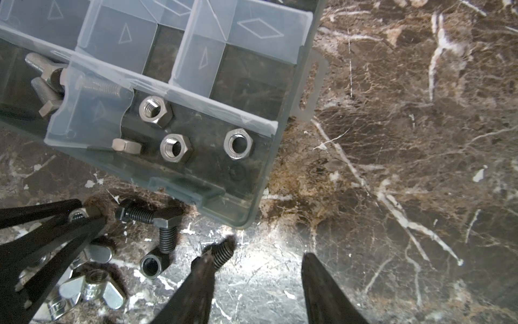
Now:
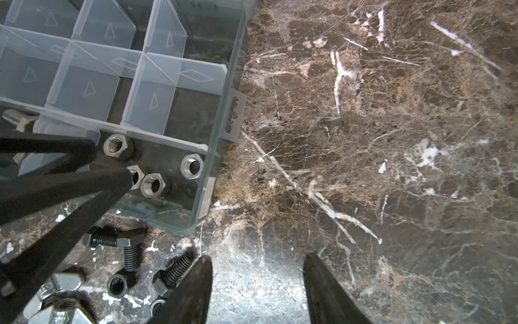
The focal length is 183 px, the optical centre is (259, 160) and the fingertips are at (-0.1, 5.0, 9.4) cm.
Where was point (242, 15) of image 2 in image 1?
out of view
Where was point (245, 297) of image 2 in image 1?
[289, 298]
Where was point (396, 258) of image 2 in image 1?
[478, 285]
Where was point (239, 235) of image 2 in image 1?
[288, 231]
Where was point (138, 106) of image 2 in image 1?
[189, 63]
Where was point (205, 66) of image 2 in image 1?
[284, 14]
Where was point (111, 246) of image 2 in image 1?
[144, 223]
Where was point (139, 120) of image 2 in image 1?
[187, 80]
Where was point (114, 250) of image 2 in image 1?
[147, 226]
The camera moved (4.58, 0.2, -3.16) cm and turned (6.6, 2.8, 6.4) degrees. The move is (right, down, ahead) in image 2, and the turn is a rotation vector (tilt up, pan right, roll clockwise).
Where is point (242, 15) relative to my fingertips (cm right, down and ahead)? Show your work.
In image 1: out of view, so can't triangulate
Depth ≈ 16.4 cm
Right of the camera ≈ -1.5 cm
Down from the camera ≈ -12.2 cm
From the fingertips = (right, down, depth) - fingertips = (-1.5, -12.2, 16.4) - (-0.1, 5.0, 9.4) = (-1.4, -17.2, 7.0) cm
Between the fingers? no
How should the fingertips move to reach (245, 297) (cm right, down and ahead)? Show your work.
In image 1: (289, 298)
Lens distortion: small
Without the rotation = (289, 298) rotated by (-6.6, -2.8, -6.4) degrees = (300, 328)
Shift in x = 300 - 245 = 55 px
Pixels from centre = 300 - 259 = 41 px
Depth = (focal length × move right - pixels from centre × move ahead) / shift = (183 × 4.58 - 41 × (-3.16)) / 55 = (838.14 - (-129.56)) / 55 = 967.7 / 55 = 17.6 cm
Right of the camera ≈ -1.4 cm
Down from the camera ≈ 12.4 cm
From the fingertips = (right, down, depth) - fingertips = (-1.4, 12.4, 17.6) - (-0.1, 5.0, 9.4) = (-1.3, 7.4, 8.2) cm
Between the fingers? no
